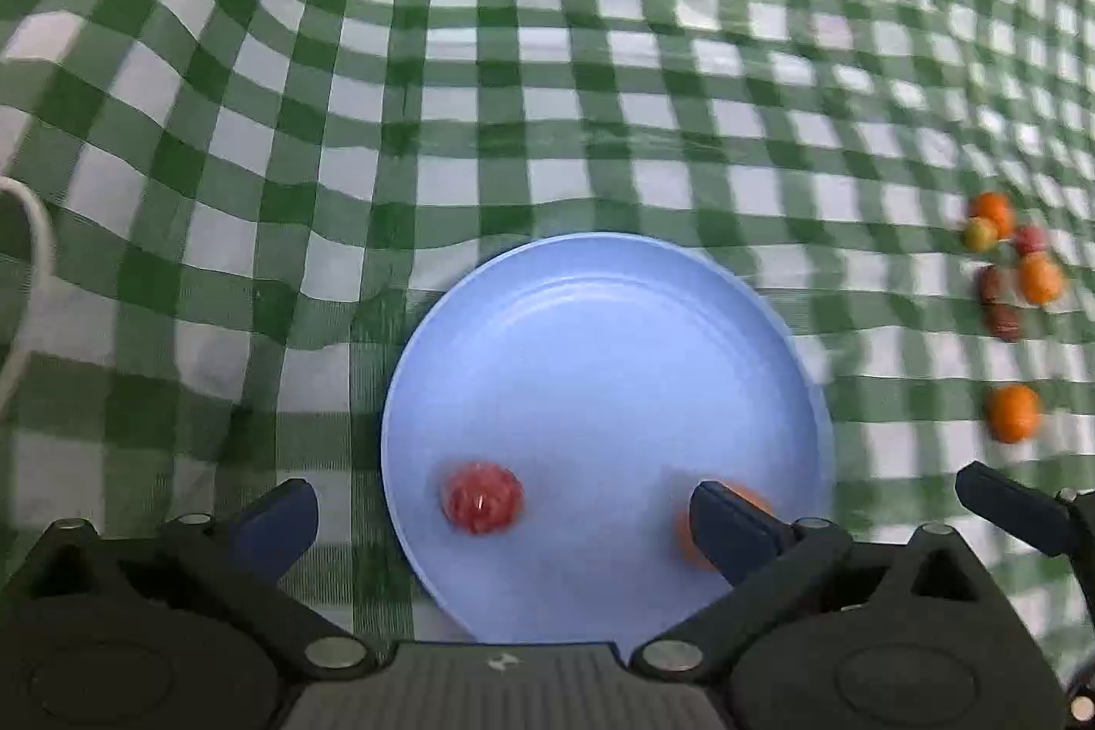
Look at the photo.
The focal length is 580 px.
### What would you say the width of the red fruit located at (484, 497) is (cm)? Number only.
3.4

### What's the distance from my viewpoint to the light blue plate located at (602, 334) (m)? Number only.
0.267

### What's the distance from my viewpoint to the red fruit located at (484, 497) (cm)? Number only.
21.6

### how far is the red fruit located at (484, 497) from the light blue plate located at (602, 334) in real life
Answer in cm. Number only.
9.7

